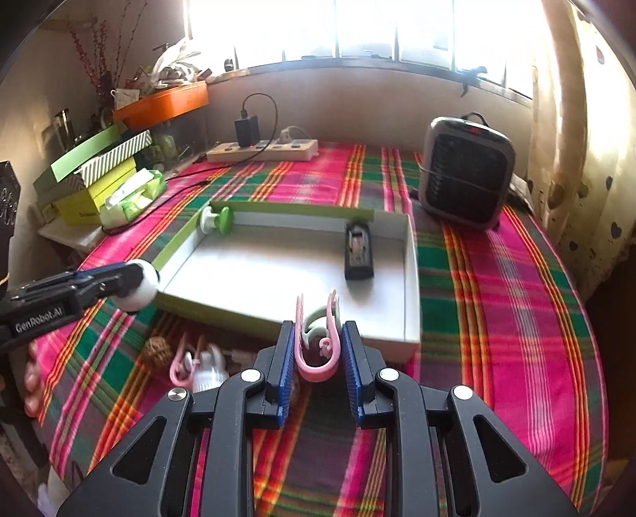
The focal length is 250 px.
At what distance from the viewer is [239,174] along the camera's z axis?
42.4 centimetres

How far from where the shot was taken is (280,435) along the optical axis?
13.2 cm

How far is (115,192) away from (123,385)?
34.8 centimetres

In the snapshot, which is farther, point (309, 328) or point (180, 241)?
point (180, 241)

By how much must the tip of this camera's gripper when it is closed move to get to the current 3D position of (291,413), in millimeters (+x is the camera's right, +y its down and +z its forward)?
(-17, 62, 14)

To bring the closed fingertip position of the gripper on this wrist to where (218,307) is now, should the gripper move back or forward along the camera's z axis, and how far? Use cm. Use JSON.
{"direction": "forward", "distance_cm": 3.4}

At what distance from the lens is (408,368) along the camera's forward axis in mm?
161

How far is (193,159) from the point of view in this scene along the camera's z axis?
1.796 ft

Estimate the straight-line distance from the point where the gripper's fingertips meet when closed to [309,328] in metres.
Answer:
0.009

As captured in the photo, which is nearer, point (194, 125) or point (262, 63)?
point (262, 63)

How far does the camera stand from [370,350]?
0.094 metres

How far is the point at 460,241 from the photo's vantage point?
257 mm

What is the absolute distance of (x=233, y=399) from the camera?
6.5cm

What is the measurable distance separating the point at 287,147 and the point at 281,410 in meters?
0.475

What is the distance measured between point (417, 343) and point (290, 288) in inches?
4.81

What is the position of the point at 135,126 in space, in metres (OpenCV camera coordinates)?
(-0.461, -0.360, 0.419)

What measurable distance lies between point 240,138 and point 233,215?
29.2cm

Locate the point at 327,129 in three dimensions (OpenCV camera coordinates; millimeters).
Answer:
(28, -340, 538)

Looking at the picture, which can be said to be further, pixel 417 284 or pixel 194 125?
pixel 194 125

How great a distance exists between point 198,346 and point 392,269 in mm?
184

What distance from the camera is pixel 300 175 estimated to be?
0.392 m

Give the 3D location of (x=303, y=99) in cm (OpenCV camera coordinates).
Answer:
(-3.1, -41.3, 50.0)

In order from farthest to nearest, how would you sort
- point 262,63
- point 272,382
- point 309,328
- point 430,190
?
point 262,63 → point 430,190 → point 309,328 → point 272,382

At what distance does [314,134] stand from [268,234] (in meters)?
0.409

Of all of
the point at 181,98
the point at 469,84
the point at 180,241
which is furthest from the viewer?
the point at 181,98

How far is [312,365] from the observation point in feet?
0.363

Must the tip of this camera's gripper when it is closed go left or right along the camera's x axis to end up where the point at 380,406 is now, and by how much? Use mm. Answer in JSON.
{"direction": "right", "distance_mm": 20}
